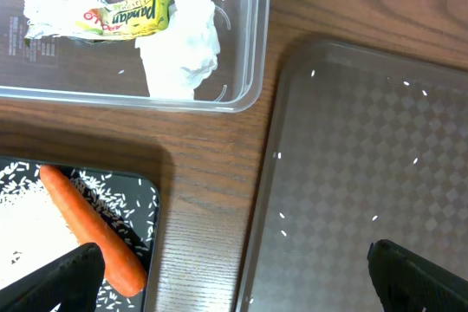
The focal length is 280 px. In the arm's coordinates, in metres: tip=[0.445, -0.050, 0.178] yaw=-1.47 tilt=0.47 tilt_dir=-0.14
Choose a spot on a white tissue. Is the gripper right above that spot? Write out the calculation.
White tissue: at (179, 50)
Spot straight below the gripper: (213, 190)
Offset right in the picture ~ -0.032 m
Offset up in the picture ~ 0.126 m
Picture right, in the arm's axes = (cos(yaw), sin(yaw)) = (cos(-1.47), sin(-1.47)) = (0.101, -0.995)
Picture up, in the arm's axes = (-sin(yaw), cos(yaw)) = (0.995, 0.101)
Move = offset right * picture right + offset up * picture up = -0.032 * (0.101, -0.995) + 0.126 * (0.995, 0.101) = (0.122, 0.045) m
Goal = tip + move = (0.445, -0.050) + (0.122, 0.045) = (0.567, -0.005) m
Distance to move = sqrt(0.122**2 + 0.045**2) = 0.130 m
Lined up (within 0.02 m)? 0.130 >= 0.02, so no
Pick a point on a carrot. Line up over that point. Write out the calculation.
Carrot: at (126, 273)
Spot straight below the gripper: (213, 190)
Offset right in the picture ~ -0.077 m
Offset up in the picture ~ -0.070 m
Picture right, in the arm's axes = (cos(yaw), sin(yaw)) = (cos(-1.47), sin(-1.47)) = (0.101, -0.995)
Picture up, in the arm's axes = (-sin(yaw), cos(yaw)) = (0.995, 0.101)
Move = offset right * picture right + offset up * picture up = -0.077 * (0.101, -0.995) + (-0.070) * (0.995, 0.101) = (-0.077, 0.070) m
Goal = tip + move = (0.445, -0.050) + (-0.077, 0.070) = (0.368, 0.020) m
Distance to move = sqrt((-0.077)**2 + 0.070**2) = 0.104 m
Already lined up (within 0.02 m)? 0.104 >= 0.02, so no
